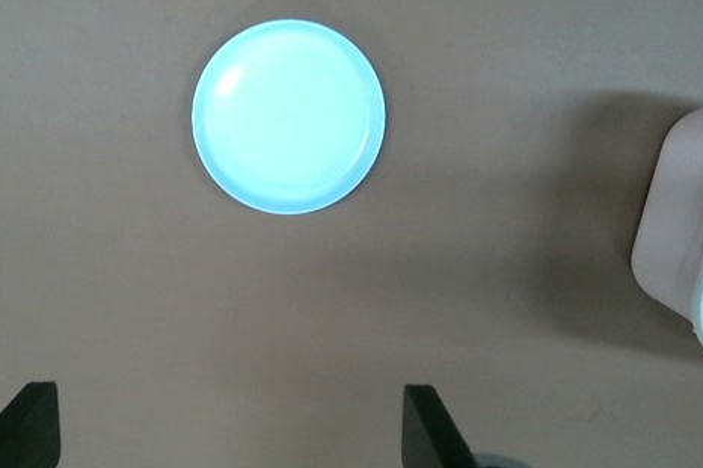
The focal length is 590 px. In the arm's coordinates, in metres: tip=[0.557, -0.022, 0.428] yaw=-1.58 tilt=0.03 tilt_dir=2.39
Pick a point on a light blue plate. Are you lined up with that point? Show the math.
Light blue plate: at (287, 106)
Going straight down, the gripper lands at: (266, 211)
Offset right in the picture ≈ 0.023 m
Offset up in the picture ≈ 0.105 m
Picture right, in the arm's axes = (cos(yaw), sin(yaw)) = (cos(-1.58), sin(-1.58)) = (-0.009, -1.000)
Picture up, in the arm's axes = (-sin(yaw), cos(yaw)) = (1.000, -0.009)
Move = offset right × picture right + offset up × picture up = 0.023 × (-0.009, -1.000) + 0.105 × (1.000, -0.009) = (0.105, -0.024) m
Target = tip + move = (0.557, -0.022) + (0.105, -0.024) = (0.662, -0.046) m
Length of the move = √(0.105² + (-0.024)²) = 0.108 m
Lined up (within 0.02 m)? 0.108 ≥ 0.02, so no
